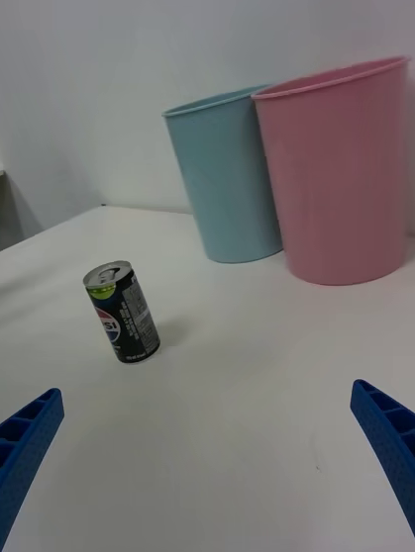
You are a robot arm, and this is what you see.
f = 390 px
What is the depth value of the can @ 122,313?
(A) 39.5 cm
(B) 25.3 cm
(A) 39.5 cm
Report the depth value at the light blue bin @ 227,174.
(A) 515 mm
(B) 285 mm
(A) 515 mm
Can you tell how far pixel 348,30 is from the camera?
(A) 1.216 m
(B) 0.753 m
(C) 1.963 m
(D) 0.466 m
(D) 0.466 m
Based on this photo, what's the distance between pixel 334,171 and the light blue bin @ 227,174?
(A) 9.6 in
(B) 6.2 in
(B) 6.2 in
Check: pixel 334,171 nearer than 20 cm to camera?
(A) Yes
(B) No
(B) No
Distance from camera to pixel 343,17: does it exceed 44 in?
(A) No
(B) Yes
(A) No
